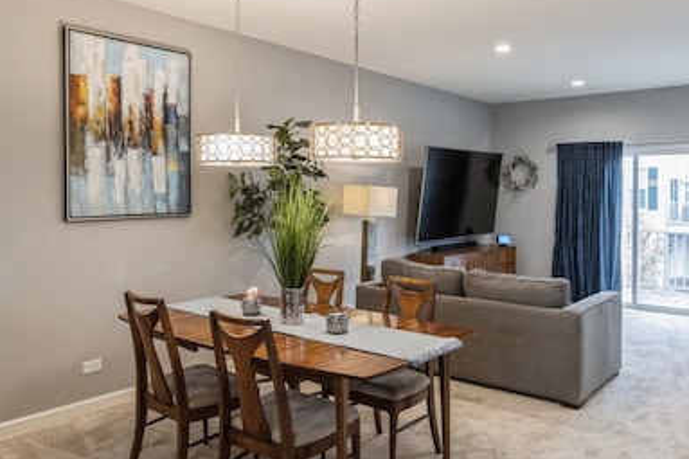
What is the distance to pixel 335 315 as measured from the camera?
2.93 metres

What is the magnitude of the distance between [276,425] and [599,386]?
2.77 meters

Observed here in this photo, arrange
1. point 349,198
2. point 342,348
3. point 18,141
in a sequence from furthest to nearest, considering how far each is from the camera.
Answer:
point 349,198 > point 18,141 > point 342,348

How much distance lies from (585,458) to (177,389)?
2.14m

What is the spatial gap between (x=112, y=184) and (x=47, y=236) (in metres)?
0.50

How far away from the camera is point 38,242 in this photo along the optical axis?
3.64 meters

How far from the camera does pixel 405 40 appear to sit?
4.83m

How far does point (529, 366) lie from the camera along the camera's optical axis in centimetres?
406

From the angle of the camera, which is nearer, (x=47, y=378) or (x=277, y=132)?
(x=47, y=378)

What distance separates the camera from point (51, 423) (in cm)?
373

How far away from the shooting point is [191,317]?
3306 mm

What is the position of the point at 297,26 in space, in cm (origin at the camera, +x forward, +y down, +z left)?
(446, -153, 35)

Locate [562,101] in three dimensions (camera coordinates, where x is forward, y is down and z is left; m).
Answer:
(7.49, -1.63, -2.79)

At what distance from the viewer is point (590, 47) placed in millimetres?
4919

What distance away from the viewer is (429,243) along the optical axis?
6.93 meters

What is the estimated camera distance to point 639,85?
6.62m

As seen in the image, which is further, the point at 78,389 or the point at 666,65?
the point at 666,65

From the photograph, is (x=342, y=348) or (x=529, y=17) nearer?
(x=342, y=348)

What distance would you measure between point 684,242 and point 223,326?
6118 millimetres

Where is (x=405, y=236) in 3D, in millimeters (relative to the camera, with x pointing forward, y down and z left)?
(6671, 74, -688)

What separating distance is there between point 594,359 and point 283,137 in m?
2.76

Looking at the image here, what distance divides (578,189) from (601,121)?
0.88m

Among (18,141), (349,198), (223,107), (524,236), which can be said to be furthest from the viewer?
(524,236)
